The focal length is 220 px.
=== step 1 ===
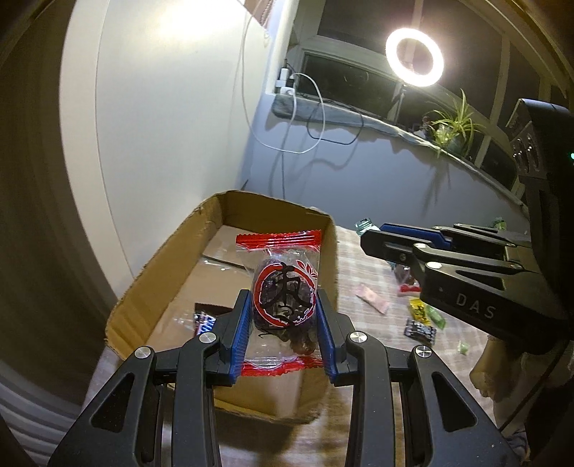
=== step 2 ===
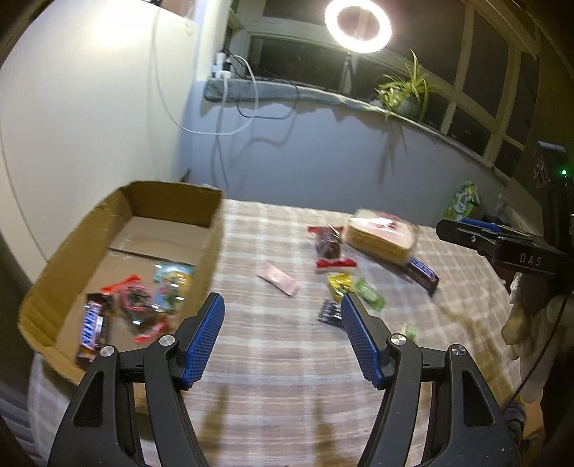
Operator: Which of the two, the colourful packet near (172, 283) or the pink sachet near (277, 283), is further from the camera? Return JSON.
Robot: {"answer": "pink sachet"}
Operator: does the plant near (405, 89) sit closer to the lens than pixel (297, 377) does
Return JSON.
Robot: {"answer": false}
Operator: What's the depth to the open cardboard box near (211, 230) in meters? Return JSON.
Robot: {"answer_m": 0.210}
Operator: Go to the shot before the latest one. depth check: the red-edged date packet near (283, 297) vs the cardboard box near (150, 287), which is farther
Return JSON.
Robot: {"answer": "cardboard box"}
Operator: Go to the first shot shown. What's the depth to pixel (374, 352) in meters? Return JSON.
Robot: {"answer_m": 0.066}
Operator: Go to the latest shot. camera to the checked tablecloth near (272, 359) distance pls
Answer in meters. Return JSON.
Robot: {"answer_m": 0.182}
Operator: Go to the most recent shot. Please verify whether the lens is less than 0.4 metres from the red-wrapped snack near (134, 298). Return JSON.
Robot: {"answer": true}
